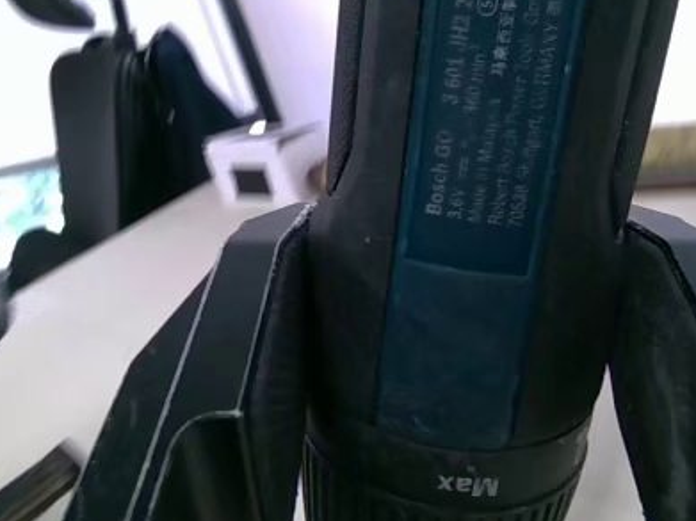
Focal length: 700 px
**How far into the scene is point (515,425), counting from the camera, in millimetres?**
~78 mm

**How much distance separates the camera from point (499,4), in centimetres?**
~6.1 cm

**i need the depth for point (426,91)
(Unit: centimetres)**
~6.5 cm

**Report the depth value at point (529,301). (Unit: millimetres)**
~72 mm

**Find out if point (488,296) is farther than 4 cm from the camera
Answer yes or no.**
Yes

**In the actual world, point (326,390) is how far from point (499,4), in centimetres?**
~4.7 cm

